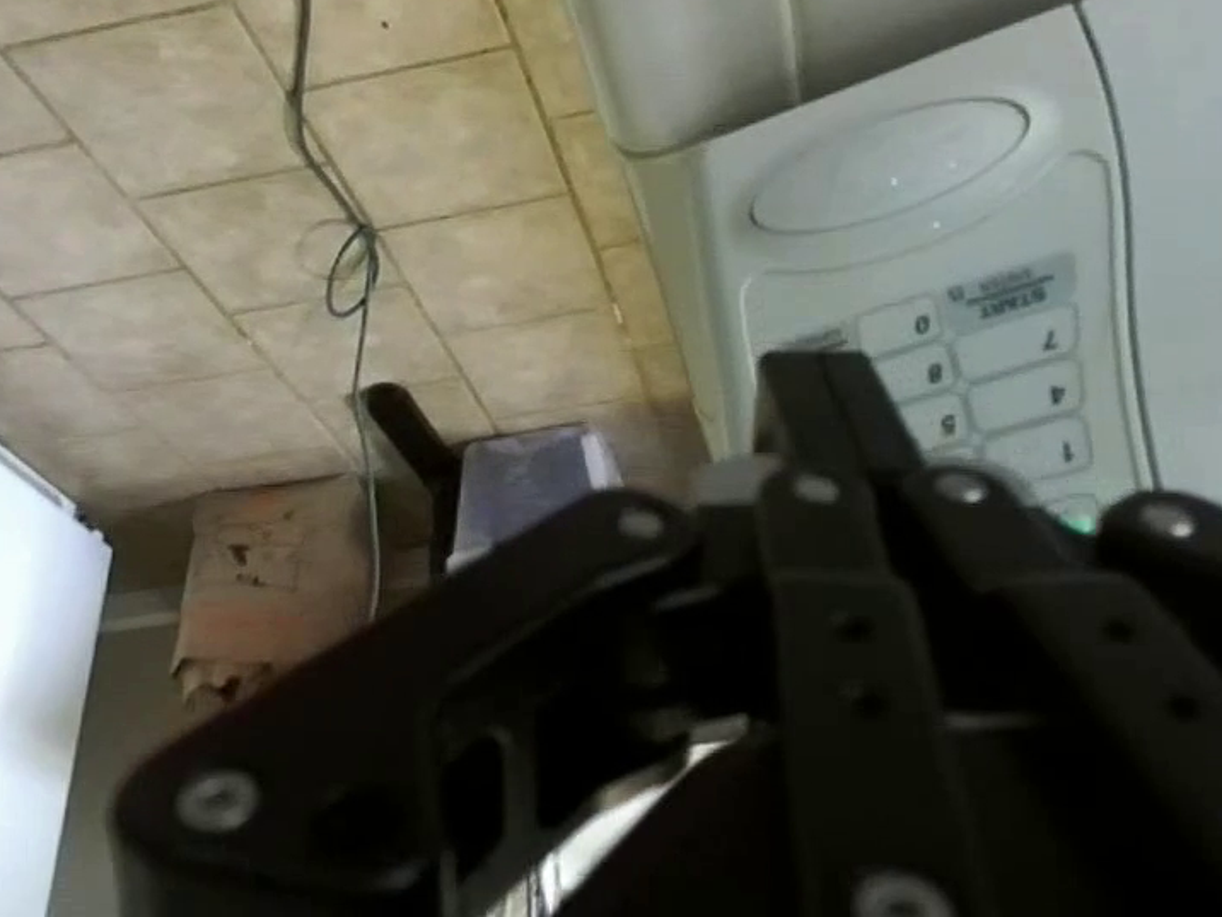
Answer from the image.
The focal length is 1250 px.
### I'd like the distance from the camera to the START key at 1007,294. In mm, please. A rough figure will do. Tell me briefly.
Roughly 256 millimetres.

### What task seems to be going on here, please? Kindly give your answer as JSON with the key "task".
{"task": "pressing a button on the microwave's control panel with the gripper"}

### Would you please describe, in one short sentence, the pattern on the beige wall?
The wall has a grid of mottled beige rectangular tiles separated by darker grout lines.

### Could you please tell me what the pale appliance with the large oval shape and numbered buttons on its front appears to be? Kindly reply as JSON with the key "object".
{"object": "microwave oven"}

### Next: overall length of the large oval button at 893,164. In mm, please. A rough figure will do. Tell me briefly.
I'd put the large oval button at 893,164 at 63 millimetres.

